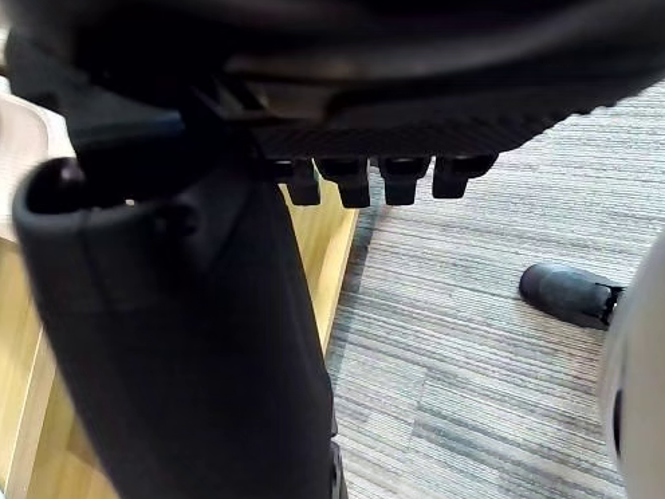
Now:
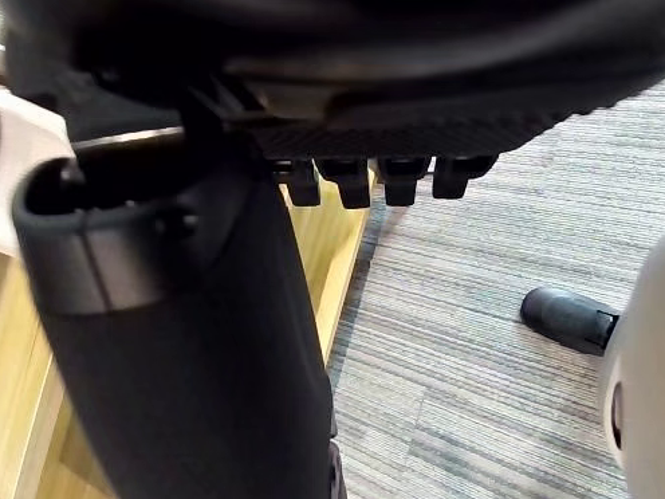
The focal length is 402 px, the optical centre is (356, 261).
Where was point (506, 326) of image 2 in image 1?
[505, 304]
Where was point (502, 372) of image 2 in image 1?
[502, 350]
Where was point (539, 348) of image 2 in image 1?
[539, 324]
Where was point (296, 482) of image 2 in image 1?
on the gripper
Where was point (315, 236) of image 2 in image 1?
[311, 223]
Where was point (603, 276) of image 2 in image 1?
[602, 249]
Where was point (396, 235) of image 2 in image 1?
[392, 219]
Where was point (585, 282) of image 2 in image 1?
[583, 255]
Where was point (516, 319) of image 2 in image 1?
[515, 297]
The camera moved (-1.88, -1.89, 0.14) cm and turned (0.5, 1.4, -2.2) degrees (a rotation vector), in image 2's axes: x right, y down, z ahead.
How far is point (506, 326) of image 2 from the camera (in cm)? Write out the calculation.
Match in image 1: (505, 304)
Lens distortion: small
With the camera's turn undone = (505, 304) rotated by (-0.5, -1.4, 2.2) degrees = (492, 313)
Disparity in x = 492 - 506 = -14 px
Pixels from centre = 492 - 356 = 136 px
Depth = (focal length * move right - pixels from centre * move ahead) / disparity = (402 * (-1.88) - 136 * 0.14) / (-14) = (-755.76 - 19.04) / (-14) = -774.8 / (-14) = 55.3 cm
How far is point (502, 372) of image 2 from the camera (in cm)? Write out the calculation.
Match in image 1: (502, 350)
Lens distortion: small
With the camera's turn undone = (502, 350) rotated by (-0.5, -1.4, 2.2) degrees = (488, 358)
Disparity in x = 488 - 502 = -14 px
Pixels from centre = 488 - 356 = 132 px
Depth = (focal length * move right - pixels from centre * move ahead) / disparity = (402 * (-1.88) - 132 * 0.14) / (-14) = (-755.76 - 18.48) / (-14) = -774.24 / (-14) = 55.3 cm
